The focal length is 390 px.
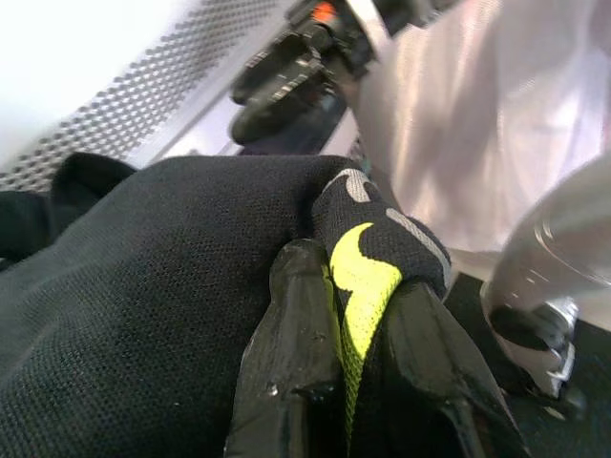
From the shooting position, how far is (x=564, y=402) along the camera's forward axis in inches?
19.84

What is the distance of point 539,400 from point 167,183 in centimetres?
59.2

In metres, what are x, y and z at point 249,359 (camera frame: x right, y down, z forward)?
(-0.010, 0.022, 0.063)

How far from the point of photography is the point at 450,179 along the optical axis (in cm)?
50.7

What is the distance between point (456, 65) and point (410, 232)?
39.0 cm

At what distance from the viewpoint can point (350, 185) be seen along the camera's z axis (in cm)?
10.5

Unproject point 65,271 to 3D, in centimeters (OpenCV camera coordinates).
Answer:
(-5.9, 1.1, 9.4)

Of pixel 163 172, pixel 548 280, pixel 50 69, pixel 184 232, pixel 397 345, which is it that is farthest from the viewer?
pixel 548 280

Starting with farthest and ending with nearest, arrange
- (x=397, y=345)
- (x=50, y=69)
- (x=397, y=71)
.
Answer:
(x=397, y=71)
(x=50, y=69)
(x=397, y=345)

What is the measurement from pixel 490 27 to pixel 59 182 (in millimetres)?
382

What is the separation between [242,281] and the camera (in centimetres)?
8.9

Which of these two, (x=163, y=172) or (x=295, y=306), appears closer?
(x=295, y=306)

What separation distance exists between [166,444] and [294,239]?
0.051m

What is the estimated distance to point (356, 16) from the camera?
21.1cm

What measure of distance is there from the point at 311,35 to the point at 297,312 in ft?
0.641

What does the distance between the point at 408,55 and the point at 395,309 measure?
1.437 feet

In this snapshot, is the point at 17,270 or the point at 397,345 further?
the point at 17,270

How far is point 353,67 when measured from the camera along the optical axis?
23.0 cm

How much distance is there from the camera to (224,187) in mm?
107

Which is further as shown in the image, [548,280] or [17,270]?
[548,280]

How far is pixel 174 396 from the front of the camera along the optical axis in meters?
0.070

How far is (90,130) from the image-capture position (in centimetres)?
26.1

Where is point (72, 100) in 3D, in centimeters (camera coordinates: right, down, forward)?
(-14.9, -7.9, 24.1)
